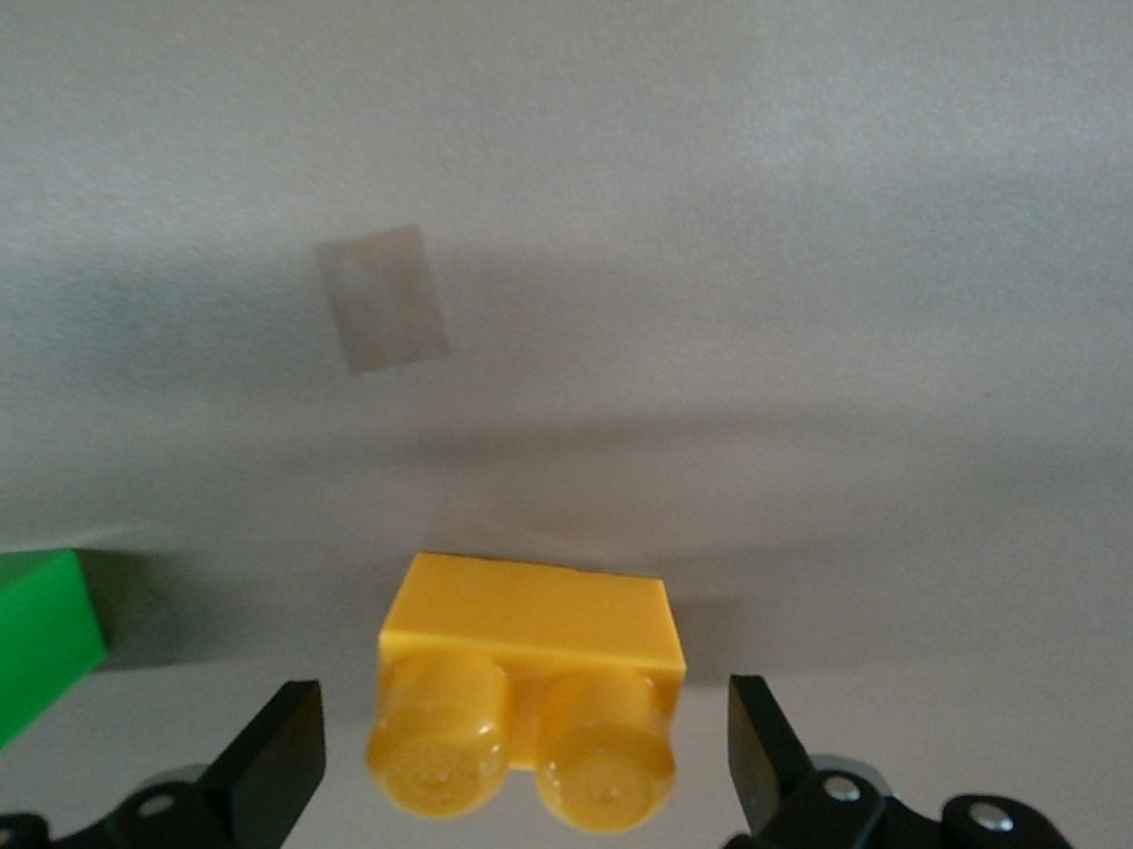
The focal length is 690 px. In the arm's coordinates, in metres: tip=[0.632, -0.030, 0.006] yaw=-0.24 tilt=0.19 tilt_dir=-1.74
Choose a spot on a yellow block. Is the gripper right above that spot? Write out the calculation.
Yellow block: at (544, 671)
Where the gripper would land: (529, 691)
Error right in the picture: about 0.004 m
Error up in the picture: about 0.016 m
Picture right, in the arm's axes = (cos(yaw), sin(yaw)) = (cos(-0.24), sin(-0.24)) = (0.971, -0.238)
Picture up, in the arm's axes = (-sin(yaw), cos(yaw)) = (0.238, 0.971)
Move = error right * picture right + error up * picture up = 0.004 * (0.971, -0.238) + 0.016 * (0.238, 0.971) = (0.008, 0.015) m
Goal = tip + move = (0.632, -0.030) + (0.008, 0.015) = (0.640, -0.015) m
Length of the move = sqrt(0.008^2 + 0.015^2) = 0.017 m
Lined up (within 0.02 m)? 0.017 < 0.02, so yes
